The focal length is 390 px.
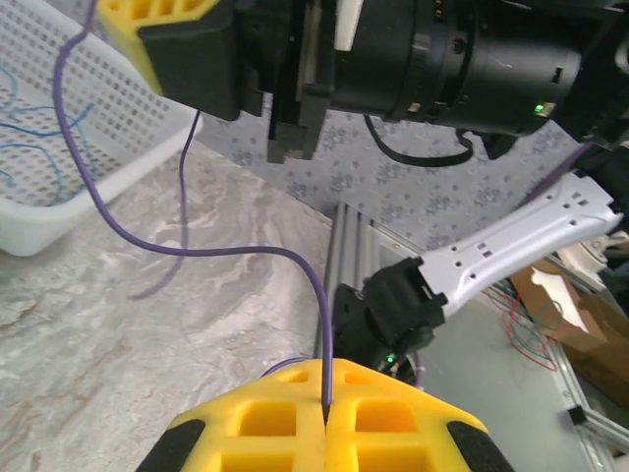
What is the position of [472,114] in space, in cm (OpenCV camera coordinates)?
(6.8, -5.4, 17.1)

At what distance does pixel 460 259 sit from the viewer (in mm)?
392

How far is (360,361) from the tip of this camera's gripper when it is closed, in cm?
37.7

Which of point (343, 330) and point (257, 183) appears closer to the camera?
point (343, 330)

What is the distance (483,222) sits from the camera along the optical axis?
0.733 meters

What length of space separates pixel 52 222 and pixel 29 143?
22.0 cm

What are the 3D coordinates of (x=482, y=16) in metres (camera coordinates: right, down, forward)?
(0.066, -0.089, 0.154)

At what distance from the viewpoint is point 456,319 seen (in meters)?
0.680

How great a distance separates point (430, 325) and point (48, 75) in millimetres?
529

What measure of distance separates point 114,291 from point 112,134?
21.8 centimetres

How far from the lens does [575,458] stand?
600 millimetres

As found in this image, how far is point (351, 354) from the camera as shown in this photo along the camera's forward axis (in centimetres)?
45.3

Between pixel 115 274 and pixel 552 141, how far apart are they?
663mm

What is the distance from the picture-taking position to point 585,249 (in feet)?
3.611

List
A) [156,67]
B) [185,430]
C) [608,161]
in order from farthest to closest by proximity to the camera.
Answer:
[608,161], [156,67], [185,430]

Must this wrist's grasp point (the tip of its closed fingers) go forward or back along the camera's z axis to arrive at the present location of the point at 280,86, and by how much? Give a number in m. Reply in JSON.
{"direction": "forward", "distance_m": 0.063}

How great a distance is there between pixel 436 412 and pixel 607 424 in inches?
32.54

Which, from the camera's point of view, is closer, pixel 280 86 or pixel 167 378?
pixel 280 86

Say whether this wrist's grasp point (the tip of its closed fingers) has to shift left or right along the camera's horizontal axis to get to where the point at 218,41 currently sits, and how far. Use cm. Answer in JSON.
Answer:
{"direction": "left", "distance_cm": 3.8}

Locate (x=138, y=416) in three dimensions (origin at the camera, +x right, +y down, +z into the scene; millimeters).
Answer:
(-149, 148, 315)

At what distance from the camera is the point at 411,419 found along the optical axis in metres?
0.066

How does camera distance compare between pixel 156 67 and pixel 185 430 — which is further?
pixel 156 67

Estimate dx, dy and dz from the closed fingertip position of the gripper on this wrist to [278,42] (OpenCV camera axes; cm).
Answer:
(-1.6, -10.7, 5.0)

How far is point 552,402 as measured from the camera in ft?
2.202

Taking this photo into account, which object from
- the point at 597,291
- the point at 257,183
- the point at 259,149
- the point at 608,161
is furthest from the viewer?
the point at 597,291

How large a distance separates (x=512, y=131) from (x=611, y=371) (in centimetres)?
304.2

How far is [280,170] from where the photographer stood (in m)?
0.708
